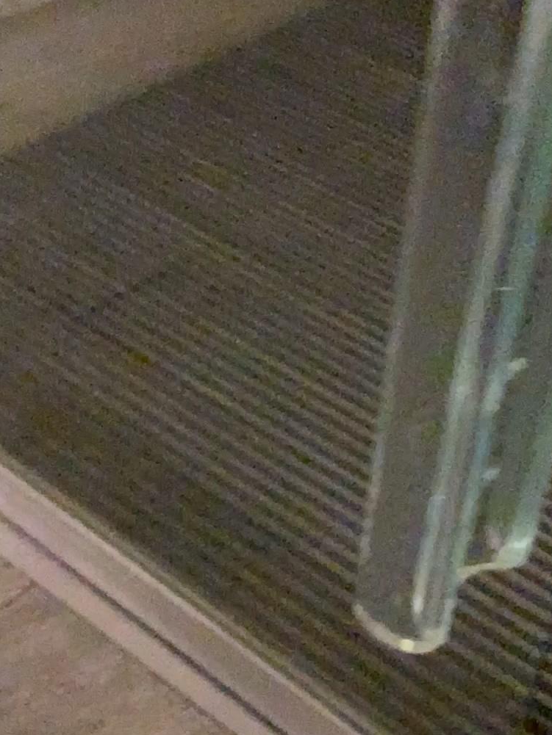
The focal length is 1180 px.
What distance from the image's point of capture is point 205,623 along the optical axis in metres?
1.52

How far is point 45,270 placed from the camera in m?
2.15

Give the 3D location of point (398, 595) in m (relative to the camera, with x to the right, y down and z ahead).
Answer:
(0.17, 0.31, 1.61)

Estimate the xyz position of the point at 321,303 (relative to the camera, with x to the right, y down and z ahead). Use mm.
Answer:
(80, -112, 2107)

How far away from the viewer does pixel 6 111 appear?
259 centimetres

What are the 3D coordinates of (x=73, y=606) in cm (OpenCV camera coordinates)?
(-27, 32, 156)

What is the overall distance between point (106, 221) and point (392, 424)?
74 centimetres

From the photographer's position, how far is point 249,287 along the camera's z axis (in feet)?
7.01

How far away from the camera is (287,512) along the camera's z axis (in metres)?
1.72

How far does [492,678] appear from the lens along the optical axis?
1.50 m

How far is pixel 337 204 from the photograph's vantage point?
2366mm

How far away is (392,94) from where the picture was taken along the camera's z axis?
2731 mm

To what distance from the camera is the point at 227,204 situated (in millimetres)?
2345
